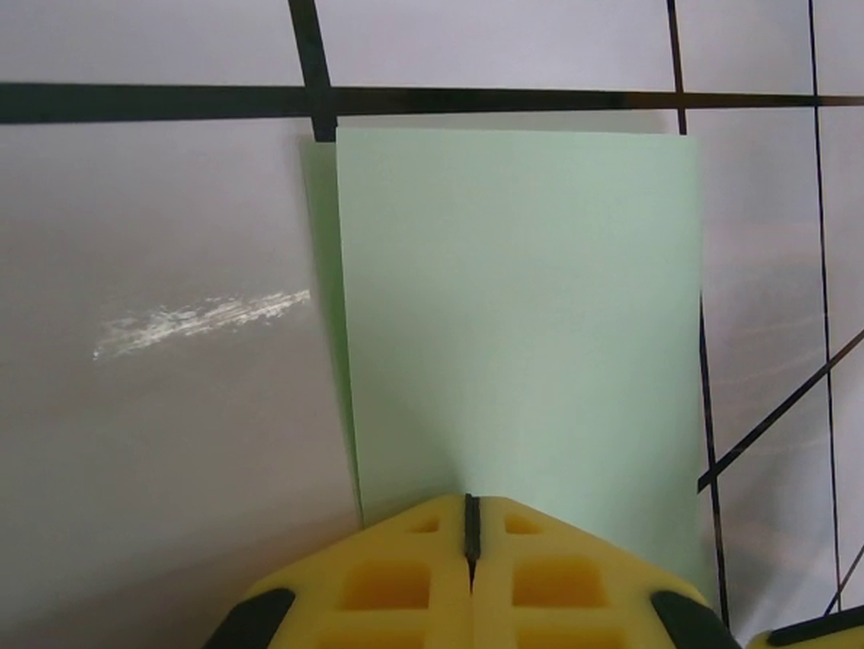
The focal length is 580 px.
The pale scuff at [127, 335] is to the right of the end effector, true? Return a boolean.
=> False
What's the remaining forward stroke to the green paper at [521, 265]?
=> 3.0 centimetres.
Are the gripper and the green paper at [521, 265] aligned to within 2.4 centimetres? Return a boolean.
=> False
